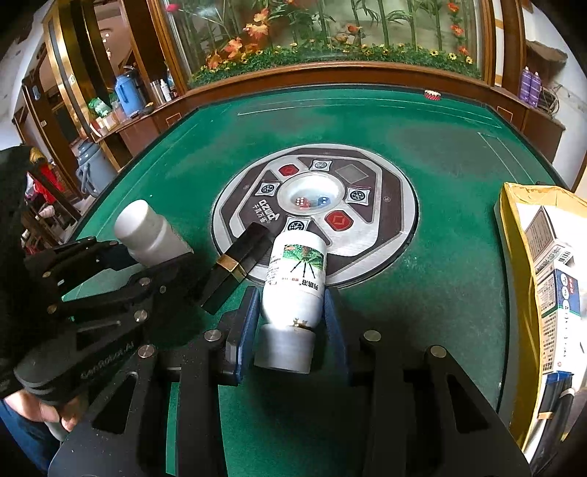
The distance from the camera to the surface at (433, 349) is 6.3 cm.
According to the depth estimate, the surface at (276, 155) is 25.9 cm from the camera.
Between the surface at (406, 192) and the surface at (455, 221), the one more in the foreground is the surface at (455, 221).
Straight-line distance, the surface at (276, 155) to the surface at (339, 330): 22.8 cm.
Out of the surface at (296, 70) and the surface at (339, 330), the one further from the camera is the surface at (296, 70).
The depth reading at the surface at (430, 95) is 34.4 cm.
